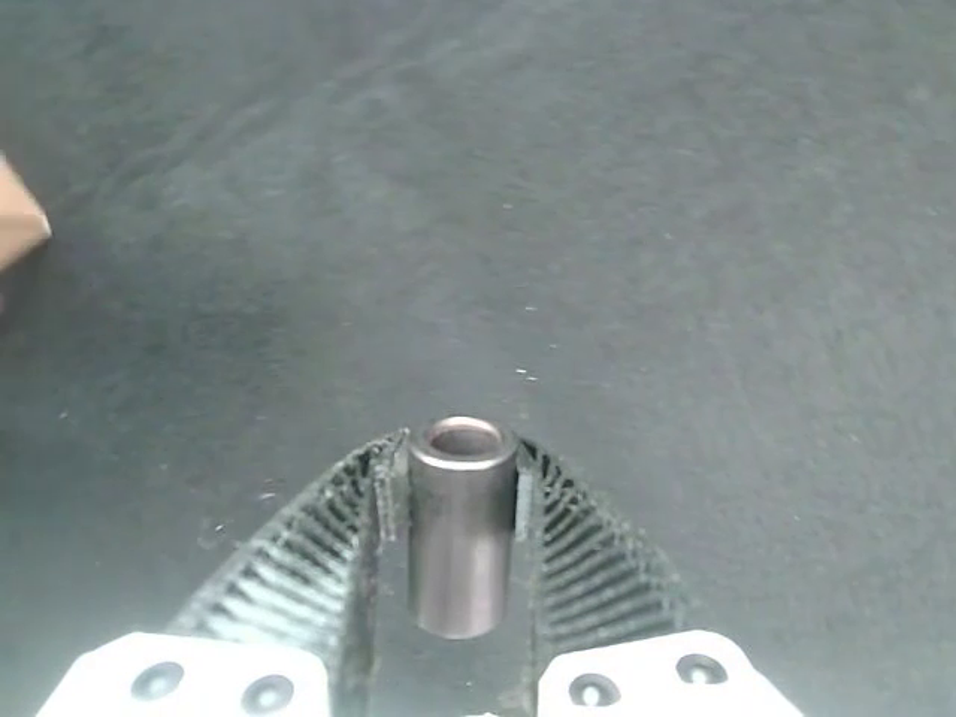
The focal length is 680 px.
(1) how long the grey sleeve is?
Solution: About 42 millimetres
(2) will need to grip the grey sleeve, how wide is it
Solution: About 19 millimetres
